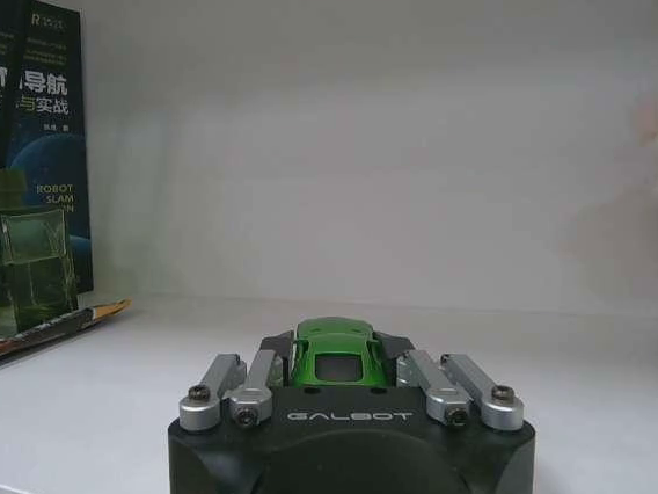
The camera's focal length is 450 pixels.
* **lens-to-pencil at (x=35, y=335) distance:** 28.1 cm.
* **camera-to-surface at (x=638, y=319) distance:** 28.4 cm.
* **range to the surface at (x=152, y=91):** 38.3 cm.
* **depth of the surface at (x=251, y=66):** 34.8 cm.
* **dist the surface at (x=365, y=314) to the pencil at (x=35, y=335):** 21.8 cm.
